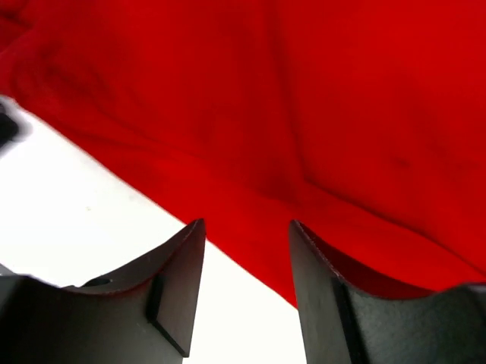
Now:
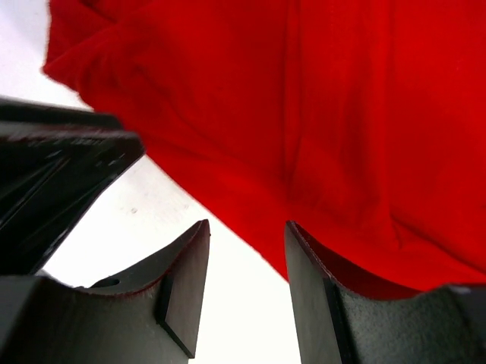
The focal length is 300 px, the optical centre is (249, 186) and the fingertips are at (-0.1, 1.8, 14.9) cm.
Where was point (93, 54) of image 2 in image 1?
[12, 61]
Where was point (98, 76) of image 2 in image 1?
[23, 80]
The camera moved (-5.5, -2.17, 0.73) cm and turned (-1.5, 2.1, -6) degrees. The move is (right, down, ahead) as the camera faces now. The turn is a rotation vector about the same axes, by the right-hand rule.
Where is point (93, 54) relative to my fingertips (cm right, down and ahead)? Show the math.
In image 1: (12, 61)
Lens distortion: small
Corrected for the turn = (12, 61) rotated by (1.5, -2.1, 6) degrees = (6, 22)
Disparity in x = 6 - 93 = -87 px
Pixels from centre = 6 - 249 = -243 px
Depth = (focal length * move right - pixels from centre * move ahead) / disparity = (300 * (-5.5) - (-243) * 0.73) / (-87) = (-1650 - (-177.39)) / (-87) = -1472.61 / (-87) = 16.9 cm
Right of the camera ≈ -8.9 cm
Down from the camera ≈ -7.6 cm
Offset = (right, down, depth) - fingertips = (-8.9, -7.6, 16.9) - (-0.1, 1.8, 14.9) = (-8.8, -9.4, 2.0) cm
Between the fingers? no
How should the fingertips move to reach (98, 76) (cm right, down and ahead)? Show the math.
In image 1: (23, 80)
Lens distortion: small
Corrected for the turn = (23, 80) rotated by (1.5, -2.1, 6) degrees = (16, 43)
Disparity in x = 16 - 98 = -82 px
Pixels from centre = 16 - 249 = -233 px
Depth = (focal length * move right - pixels from centre * move ahead) / disparity = (300 * (-5.5) - (-233) * 0.73) / (-82) = (-1650 - (-170.09)) / (-82) = -1479.91 / (-82) = 18.0 cm
Right of the camera ≈ -9.2 cm
Down from the camera ≈ -6.7 cm
Offset = (right, down, depth) - fingertips = (-9.2, -6.7, 18.0) - (-0.1, 1.8, 14.9) = (-9.1, -8.5, 3.1) cm
Between the fingers? no
